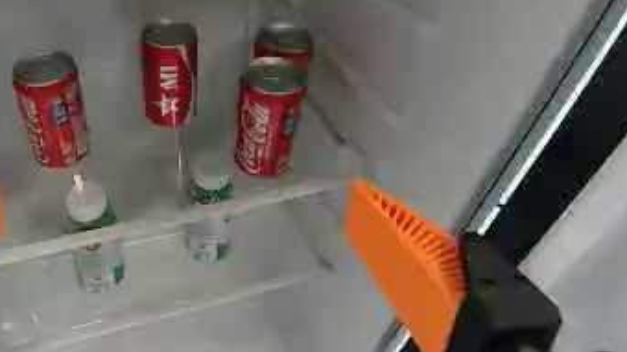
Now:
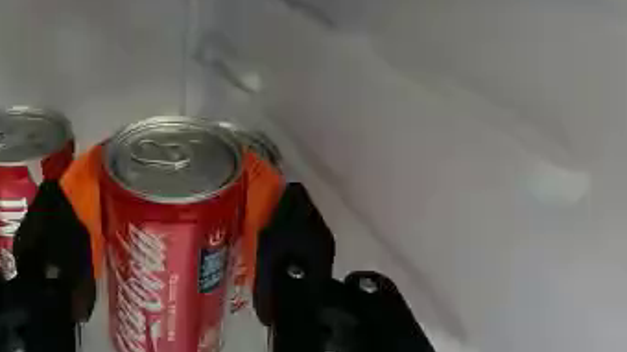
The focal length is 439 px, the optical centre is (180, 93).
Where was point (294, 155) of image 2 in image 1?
[322, 41]
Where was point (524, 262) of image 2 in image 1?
[421, 69]
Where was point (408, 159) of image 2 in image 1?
[377, 31]
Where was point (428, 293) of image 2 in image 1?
[386, 96]
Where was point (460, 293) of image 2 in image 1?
[398, 91]
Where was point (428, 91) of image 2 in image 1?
out of view
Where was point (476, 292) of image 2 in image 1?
[404, 88]
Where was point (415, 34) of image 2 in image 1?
out of view
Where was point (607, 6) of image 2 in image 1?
out of view
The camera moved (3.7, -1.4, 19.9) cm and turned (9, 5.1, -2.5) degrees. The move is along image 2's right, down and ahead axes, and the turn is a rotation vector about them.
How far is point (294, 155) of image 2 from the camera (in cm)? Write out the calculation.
In image 1: (322, 41)
Lens distortion: small
With the camera's turn undone = (322, 41) rotated by (-9, -5.1, 2.5) degrees = (280, 116)
Disparity in y = 116 − 155 = -39 px
Pixels from centre = 116 − 93 = 23 px
Depth = (focal length × move down − pixels from centre × move ahead) ÷ disparity = (439 × (-1.4) − 23 × 19.9) ÷ (-39) = (-614.6 − 457.7) ÷ (-39) = -1072.3 ÷ (-39) = 27.5 cm
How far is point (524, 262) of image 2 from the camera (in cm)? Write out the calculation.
In image 1: (421, 69)
Lens distortion: small
With the camera's turn undone = (421, 69) rotated by (-9, -5.1, 2.5) degrees = (373, 147)
Disparity in x = 373 − 524 = -151 px
Pixels from centre = 373 − 180 = 193 px
Depth = (focal length × move right − pixels from centre × move ahead) ÷ disparity = (439 × 3.7 − 193 × 19.9) ÷ (-151) = (1624.3 − 3840.7) ÷ (-151) = -2216.4 ÷ (-151) = 14.7 cm
